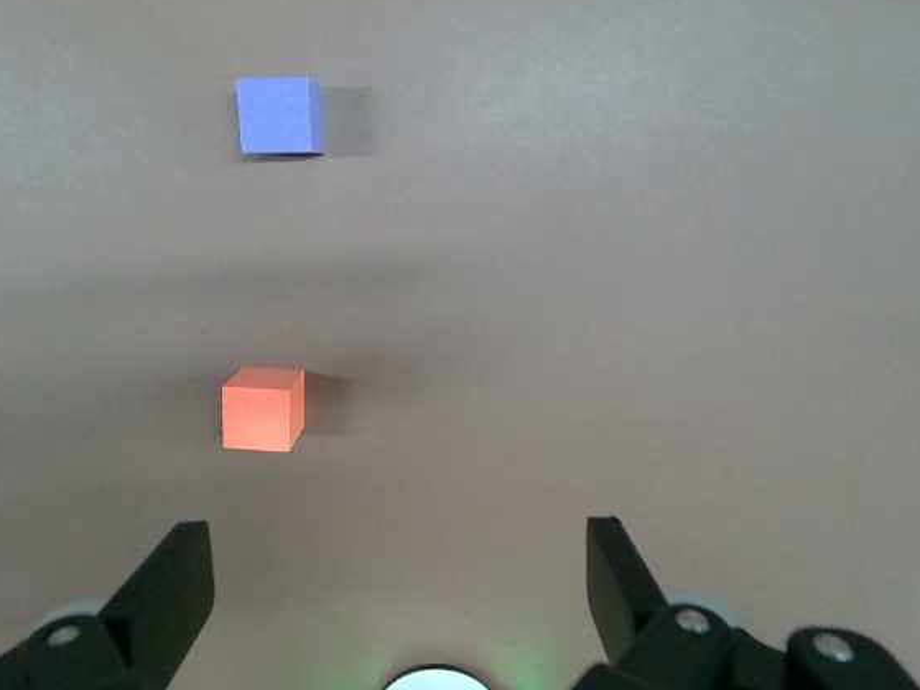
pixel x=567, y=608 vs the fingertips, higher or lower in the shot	Lower.
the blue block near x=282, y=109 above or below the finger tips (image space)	Above.
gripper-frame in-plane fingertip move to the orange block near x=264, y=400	147 mm left, 82 mm down.
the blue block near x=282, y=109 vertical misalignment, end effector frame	171 mm up.
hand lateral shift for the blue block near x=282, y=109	116 mm left.
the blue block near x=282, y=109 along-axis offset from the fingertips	379 mm.
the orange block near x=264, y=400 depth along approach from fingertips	410 mm.
